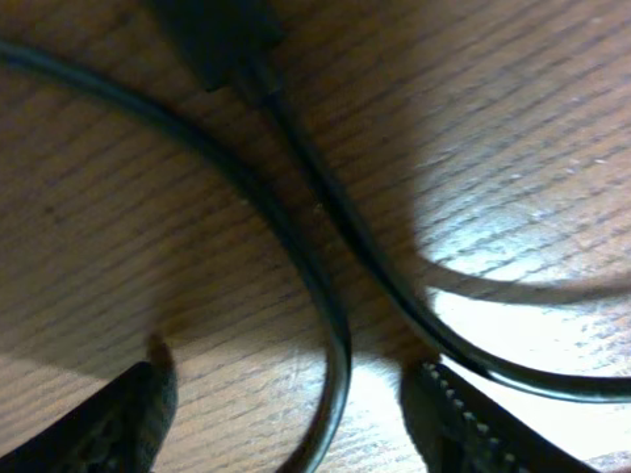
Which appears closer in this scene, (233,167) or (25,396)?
(233,167)

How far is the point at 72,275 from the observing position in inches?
3.32

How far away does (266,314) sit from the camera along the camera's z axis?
8.9cm

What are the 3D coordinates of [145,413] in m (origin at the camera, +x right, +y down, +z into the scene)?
(-0.034, 0.035, 0.083)

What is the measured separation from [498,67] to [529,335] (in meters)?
0.055

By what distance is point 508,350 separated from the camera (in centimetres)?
9.4

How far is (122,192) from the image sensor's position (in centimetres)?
7.8

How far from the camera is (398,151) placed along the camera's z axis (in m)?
0.076

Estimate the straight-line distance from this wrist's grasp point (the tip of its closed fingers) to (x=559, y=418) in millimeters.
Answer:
65

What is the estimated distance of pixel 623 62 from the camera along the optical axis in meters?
0.071

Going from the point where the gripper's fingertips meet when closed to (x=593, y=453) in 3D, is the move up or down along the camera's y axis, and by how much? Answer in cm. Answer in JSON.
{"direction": "down", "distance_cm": 2.0}

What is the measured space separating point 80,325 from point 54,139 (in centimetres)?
4.0

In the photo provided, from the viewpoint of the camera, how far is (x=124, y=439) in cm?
7.5

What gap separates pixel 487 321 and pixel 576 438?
0.043 meters

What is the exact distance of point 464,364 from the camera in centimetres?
7.8

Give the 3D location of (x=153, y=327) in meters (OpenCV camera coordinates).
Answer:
(-0.035, 0.020, 0.090)

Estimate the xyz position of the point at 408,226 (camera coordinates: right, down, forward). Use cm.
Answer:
(1.7, -0.2, 8.2)

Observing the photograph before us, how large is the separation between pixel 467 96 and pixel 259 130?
0.035 metres

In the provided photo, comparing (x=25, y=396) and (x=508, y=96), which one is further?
(x=25, y=396)

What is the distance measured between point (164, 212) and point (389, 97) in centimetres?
4.6

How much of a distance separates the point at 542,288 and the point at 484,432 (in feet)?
0.113

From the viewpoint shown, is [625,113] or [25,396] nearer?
[625,113]

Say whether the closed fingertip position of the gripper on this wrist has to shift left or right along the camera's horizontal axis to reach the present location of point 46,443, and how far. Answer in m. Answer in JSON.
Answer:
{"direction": "left", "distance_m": 0.032}

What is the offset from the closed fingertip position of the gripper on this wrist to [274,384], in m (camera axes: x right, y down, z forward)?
(-0.003, 0.000, 0.001)

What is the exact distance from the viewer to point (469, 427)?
2.84 inches
